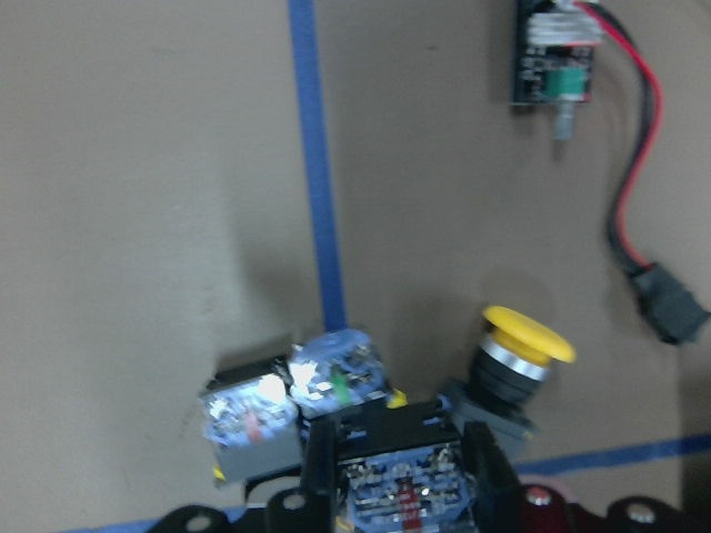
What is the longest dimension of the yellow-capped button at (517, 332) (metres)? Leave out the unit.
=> 0.037
